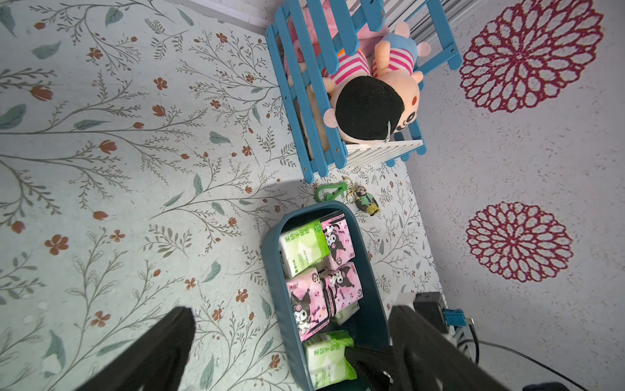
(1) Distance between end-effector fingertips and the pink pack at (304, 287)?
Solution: About 202 millimetres
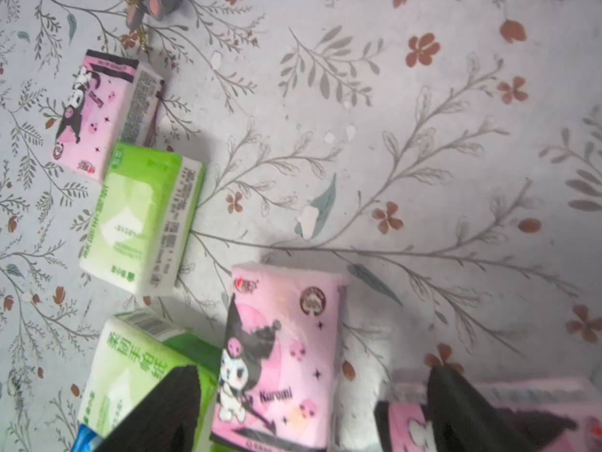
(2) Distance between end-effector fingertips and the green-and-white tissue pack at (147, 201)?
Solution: About 127 millimetres
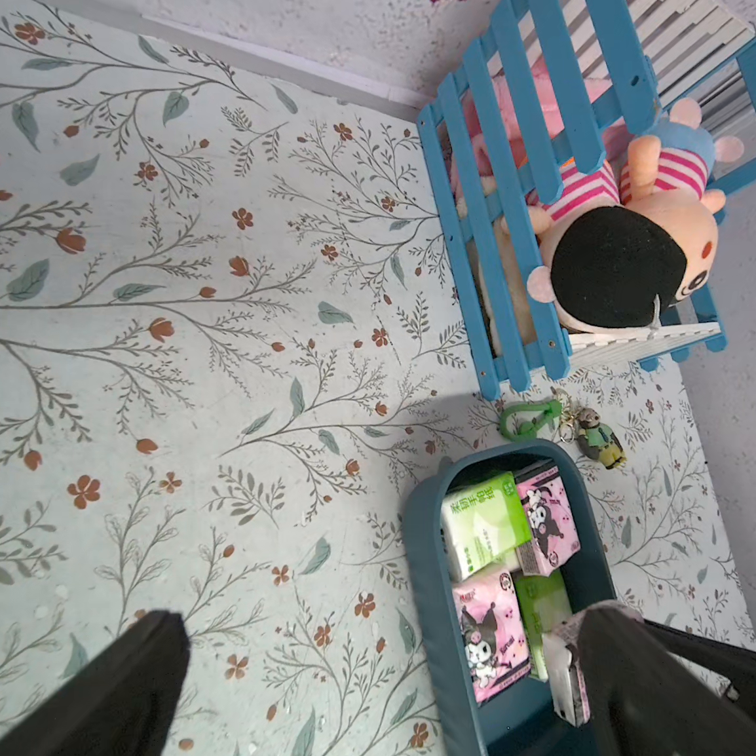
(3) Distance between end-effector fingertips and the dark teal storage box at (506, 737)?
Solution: About 353 millimetres
